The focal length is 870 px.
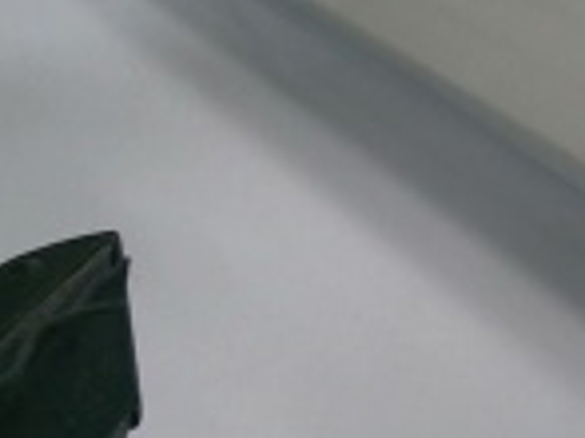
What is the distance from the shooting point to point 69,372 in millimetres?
80

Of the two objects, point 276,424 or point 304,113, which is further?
point 304,113

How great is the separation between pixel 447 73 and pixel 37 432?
279mm

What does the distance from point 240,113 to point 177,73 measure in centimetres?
4.0

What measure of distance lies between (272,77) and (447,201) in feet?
0.336

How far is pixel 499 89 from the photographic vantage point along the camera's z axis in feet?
1.057

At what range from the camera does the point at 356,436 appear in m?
0.251

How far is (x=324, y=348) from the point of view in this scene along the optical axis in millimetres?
273

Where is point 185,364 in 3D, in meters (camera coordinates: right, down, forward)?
(-0.032, 0.045, 0.278)

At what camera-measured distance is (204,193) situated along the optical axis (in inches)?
12.89

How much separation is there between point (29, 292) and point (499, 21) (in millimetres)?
303

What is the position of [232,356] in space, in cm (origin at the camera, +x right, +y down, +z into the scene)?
(-1.7, 4.3, 27.7)

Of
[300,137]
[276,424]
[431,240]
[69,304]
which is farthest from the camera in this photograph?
[300,137]

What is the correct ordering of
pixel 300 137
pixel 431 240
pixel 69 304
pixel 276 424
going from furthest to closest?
pixel 300 137 → pixel 431 240 → pixel 276 424 → pixel 69 304

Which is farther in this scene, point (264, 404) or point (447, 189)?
point (447, 189)

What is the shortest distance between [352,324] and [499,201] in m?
0.072

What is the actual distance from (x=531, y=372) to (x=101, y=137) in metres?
0.193

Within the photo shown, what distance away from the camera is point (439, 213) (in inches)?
11.91

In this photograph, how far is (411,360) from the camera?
0.265 m

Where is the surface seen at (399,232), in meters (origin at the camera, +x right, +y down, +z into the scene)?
(0.038, 0.005, 0.300)

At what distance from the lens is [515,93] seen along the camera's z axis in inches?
12.58

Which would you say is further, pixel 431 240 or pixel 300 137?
pixel 300 137

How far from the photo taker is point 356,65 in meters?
0.365
